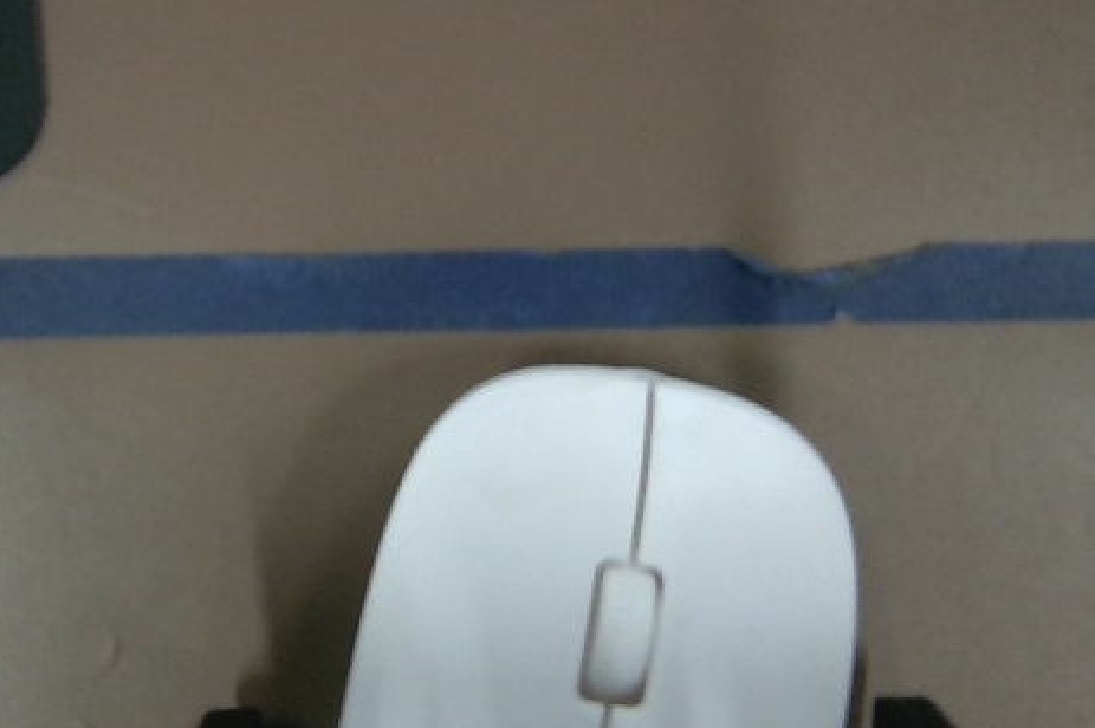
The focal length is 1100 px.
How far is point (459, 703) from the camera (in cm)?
12.3
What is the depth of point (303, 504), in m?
0.140
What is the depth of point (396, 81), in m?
0.130
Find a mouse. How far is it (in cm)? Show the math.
Position in the image: (594, 707)
Opposite edges: (360, 619), (848, 695)
Apparent size = √((848 - 360)² + (695 - 619)²) = 494 px
Actual size ≈ 5.7 cm
Distance = focal length · actual size / apparent size = 1100 · 5.7 / 494 = 12.7 cm
